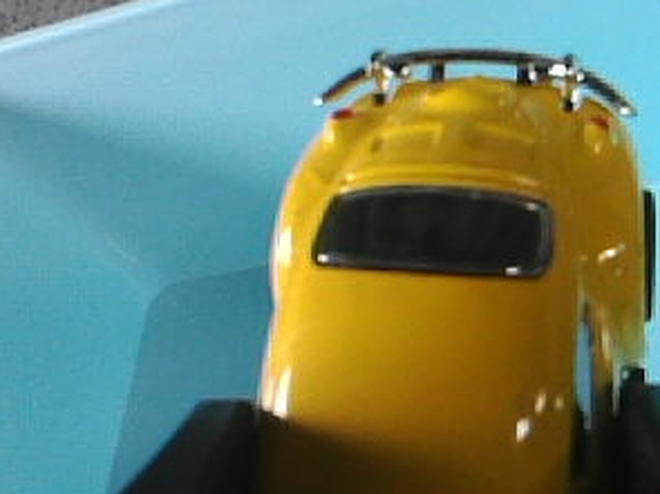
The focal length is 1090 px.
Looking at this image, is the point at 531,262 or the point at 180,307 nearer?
the point at 531,262

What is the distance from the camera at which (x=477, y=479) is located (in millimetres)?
101

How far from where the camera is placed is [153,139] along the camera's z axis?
0.315 metres

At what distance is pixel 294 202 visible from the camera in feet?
0.387

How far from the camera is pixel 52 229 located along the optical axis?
34.3 centimetres

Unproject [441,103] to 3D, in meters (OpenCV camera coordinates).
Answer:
(0.012, -0.016, 0.118)

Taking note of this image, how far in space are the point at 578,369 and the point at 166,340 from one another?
0.887 ft

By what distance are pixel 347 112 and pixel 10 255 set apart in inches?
8.94

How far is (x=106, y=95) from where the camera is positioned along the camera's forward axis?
0.991 feet

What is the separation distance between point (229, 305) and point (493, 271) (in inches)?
10.36

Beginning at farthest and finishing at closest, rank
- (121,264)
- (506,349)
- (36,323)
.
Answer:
(121,264), (36,323), (506,349)

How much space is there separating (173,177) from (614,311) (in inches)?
9.08

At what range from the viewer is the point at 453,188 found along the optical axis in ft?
0.360

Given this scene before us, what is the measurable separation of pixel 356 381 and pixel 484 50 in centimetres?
16.8

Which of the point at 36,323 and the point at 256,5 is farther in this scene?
the point at 36,323

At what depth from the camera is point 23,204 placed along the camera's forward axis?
0.334 m

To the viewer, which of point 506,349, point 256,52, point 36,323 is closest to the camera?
point 506,349

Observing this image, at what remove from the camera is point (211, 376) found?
1.154 feet

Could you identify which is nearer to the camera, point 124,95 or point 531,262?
point 531,262

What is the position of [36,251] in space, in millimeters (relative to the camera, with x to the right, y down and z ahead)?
(-85, 1, 337)

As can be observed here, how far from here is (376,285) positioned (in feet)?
0.354

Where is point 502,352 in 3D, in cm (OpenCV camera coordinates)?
(1.6, 1.0, 10.3)

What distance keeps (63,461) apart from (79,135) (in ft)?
0.313
